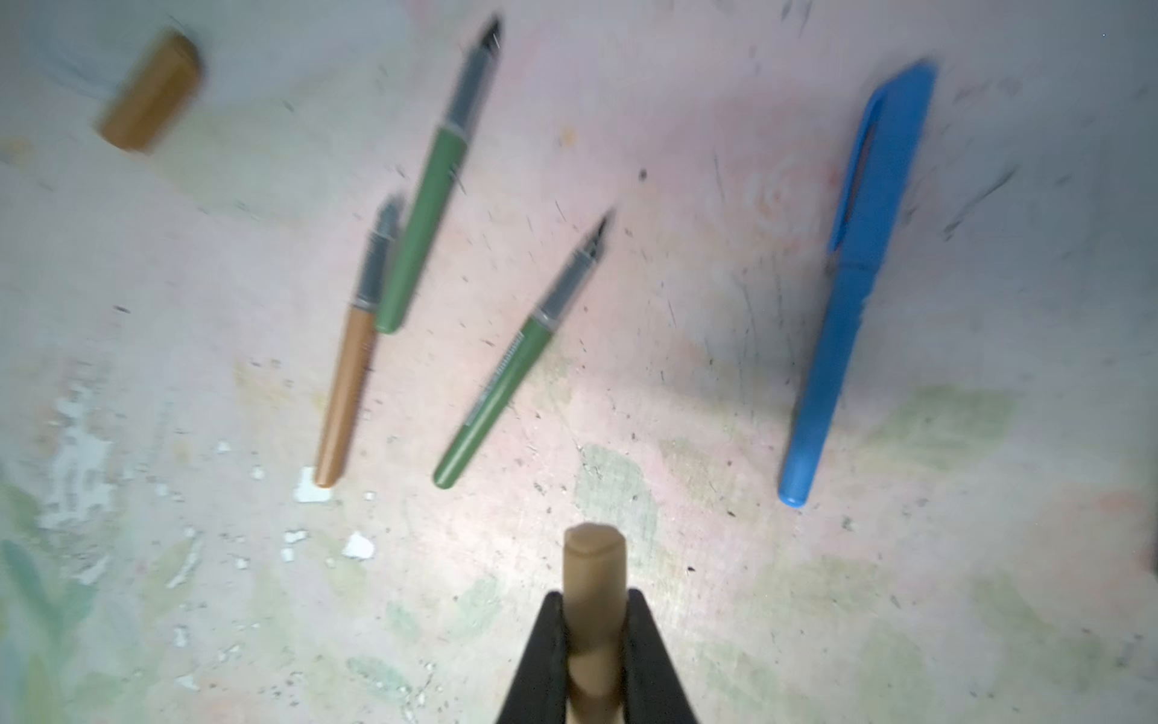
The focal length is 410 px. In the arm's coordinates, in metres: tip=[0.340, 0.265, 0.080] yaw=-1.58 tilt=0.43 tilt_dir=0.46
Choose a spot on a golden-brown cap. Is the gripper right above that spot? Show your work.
Golden-brown cap: pixel (594, 563)
Spot straight below the gripper: (587, 607)
Offset right in the picture ≈ 0.004 m
Offset up in the picture ≈ 0.016 m
Picture right, in the arm's axes = (cos(yaw), sin(yaw)) = (cos(-1.58), sin(-1.58)) = (-0.009, -1.000)
Picture up, in the arm's axes = (-sin(yaw), cos(yaw)) = (1.000, -0.009)
Move = offset right * picture right + offset up * picture up = 0.004 * (-0.009, -1.000) + 0.016 * (1.000, -0.009) = (0.016, -0.004) m
Goal = tip + move = (0.340, 0.265) + (0.016, -0.004) = (0.356, 0.261) m
Length of the move = sqrt(0.016^2 + (-0.004)^2) = 0.016 m
Lined up (within 0.02 m)? 0.016 < 0.02, so yes
